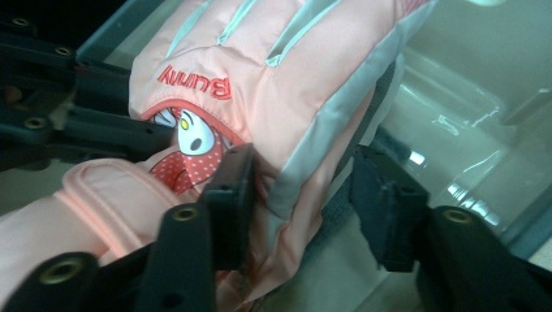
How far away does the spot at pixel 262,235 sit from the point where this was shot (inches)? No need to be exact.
4
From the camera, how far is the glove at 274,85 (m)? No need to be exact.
0.09
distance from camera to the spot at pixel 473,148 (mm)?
156
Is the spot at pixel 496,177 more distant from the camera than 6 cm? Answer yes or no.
Yes.
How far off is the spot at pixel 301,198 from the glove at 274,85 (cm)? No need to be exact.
4
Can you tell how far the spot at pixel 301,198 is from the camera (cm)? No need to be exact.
10
